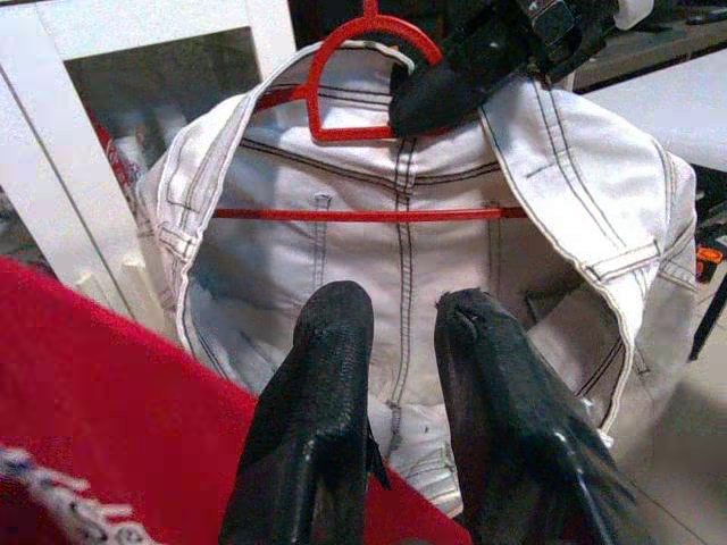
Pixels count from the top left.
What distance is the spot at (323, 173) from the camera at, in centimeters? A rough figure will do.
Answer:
29 centimeters
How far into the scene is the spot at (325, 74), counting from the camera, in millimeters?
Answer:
259 millimeters
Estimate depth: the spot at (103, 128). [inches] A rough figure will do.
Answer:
25 inches
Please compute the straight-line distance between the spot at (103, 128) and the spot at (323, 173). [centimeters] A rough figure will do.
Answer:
49 centimeters
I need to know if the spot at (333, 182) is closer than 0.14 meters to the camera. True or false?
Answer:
false
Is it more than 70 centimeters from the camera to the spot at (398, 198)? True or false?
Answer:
false
